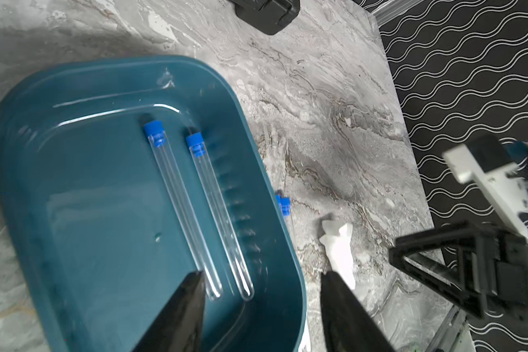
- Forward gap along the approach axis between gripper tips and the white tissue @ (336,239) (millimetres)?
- 200 millimetres
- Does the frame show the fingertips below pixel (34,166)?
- yes
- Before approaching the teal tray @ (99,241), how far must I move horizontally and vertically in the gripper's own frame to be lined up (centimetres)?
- 12.2 centimetres to the left, then 6.5 centimetres down
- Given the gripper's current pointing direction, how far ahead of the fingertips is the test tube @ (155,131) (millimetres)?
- 153 millimetres
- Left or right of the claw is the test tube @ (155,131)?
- left
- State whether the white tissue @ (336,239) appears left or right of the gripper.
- right
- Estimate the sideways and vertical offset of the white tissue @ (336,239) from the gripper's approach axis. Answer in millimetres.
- 95 millimetres to the right, then 186 millimetres down
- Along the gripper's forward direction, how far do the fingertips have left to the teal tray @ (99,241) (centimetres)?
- 8.3 centimetres
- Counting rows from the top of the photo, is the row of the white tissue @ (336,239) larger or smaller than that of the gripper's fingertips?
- smaller
